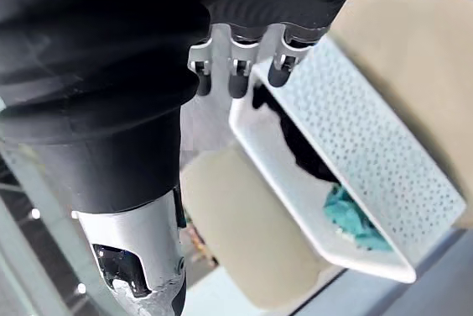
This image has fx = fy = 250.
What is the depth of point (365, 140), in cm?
35.5
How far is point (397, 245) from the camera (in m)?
0.34
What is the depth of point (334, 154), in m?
0.35
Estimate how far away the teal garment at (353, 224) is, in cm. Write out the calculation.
Real size ≈ 12.9 cm
Edge pixels: (329, 194), (373, 249)
Apparent size = √((373 − 329)² + (249 − 194)²) = 70 px
Distance = focal length × real size ÷ apparent size = 250 × 12.9 ÷ 70 = 46.1 cm
